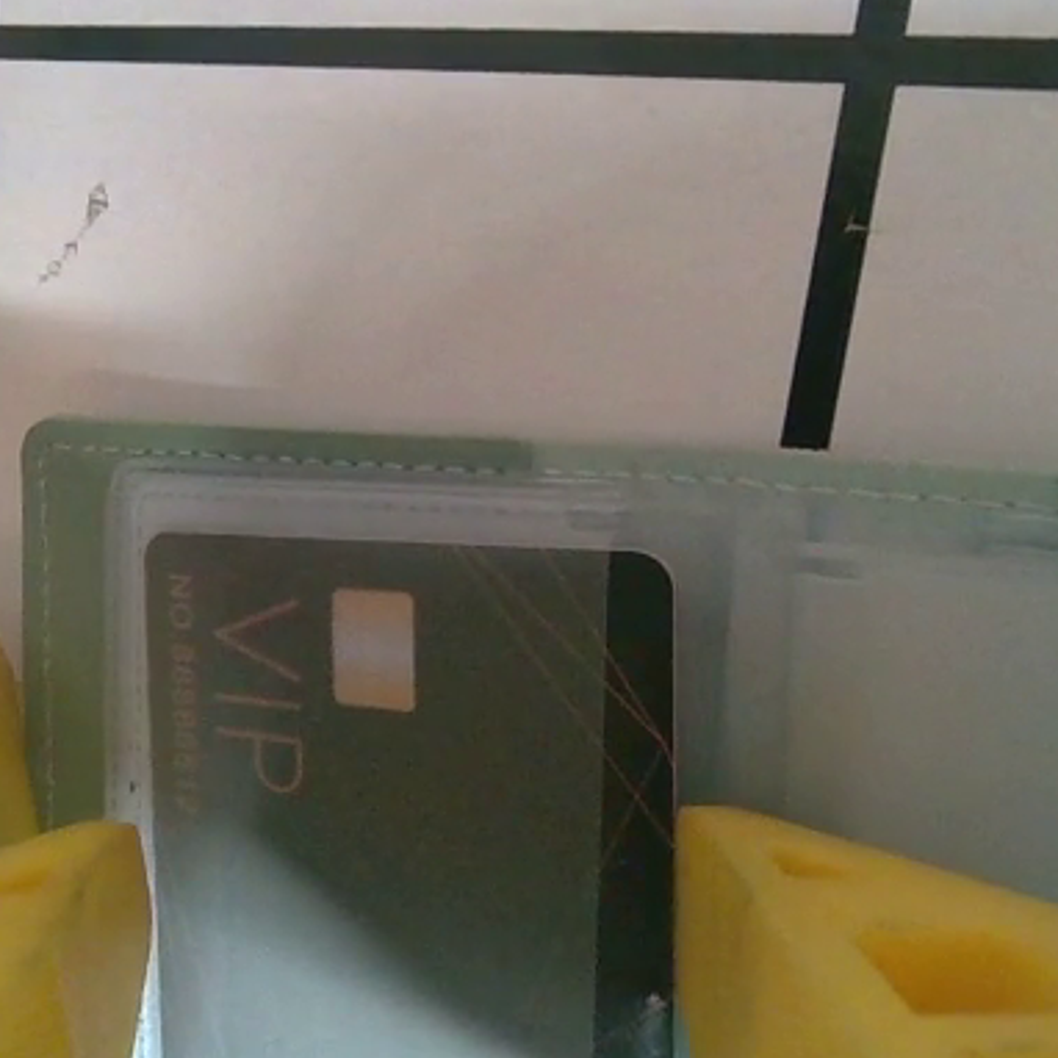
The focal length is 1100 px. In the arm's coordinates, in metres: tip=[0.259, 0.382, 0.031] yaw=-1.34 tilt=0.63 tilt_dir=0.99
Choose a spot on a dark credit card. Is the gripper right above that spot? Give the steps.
Dark credit card: at (408, 738)
Where the gripper would land: (447, 839)
Gap right in the image ~ -0.003 m
Gap up in the image ~ 0.009 m
Image right, in the arm's axes = (cos(yaw), sin(yaw)) = (cos(-1.34), sin(-1.34)) = (0.229, -0.973)
Image up, in the arm's axes = (-sin(yaw), cos(yaw)) = (0.973, 0.229)
Move = gap right * image right + gap up * image up = -0.003 * (0.229, -0.973) + 0.009 * (0.973, 0.229) = (0.008, 0.005) m
New position = tip + move = (0.259, 0.382) + (0.008, 0.005) = (0.267, 0.387) m
Length of the move = sqrt(0.008**2 + 0.005**2) = 0.009 m
Lined up (within 0.02 m)? 0.009 < 0.02, so yes
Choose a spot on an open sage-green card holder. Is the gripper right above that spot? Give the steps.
Open sage-green card holder: at (325, 469)
Where the gripper would land: (447, 839)
Gap right in the image ~ -0.014 m
Gap up in the image ~ 0.034 m
Image right, in the arm's axes = (cos(yaw), sin(yaw)) = (cos(-1.34), sin(-1.34)) = (0.229, -0.973)
Image up, in the arm's axes = (-sin(yaw), cos(yaw)) = (0.973, 0.229)
Move = gap right * image right + gap up * image up = -0.014 * (0.229, -0.973) + 0.034 * (0.973, 0.229) = (0.030, 0.021) m
New position = tip + move = (0.259, 0.382) + (0.030, 0.021) = (0.289, 0.403) m
Length of the move = sqrt(0.030**2 + 0.021**2) = 0.037 m
Lined up (within 0.02 m)? 0.037 >= 0.02, so no
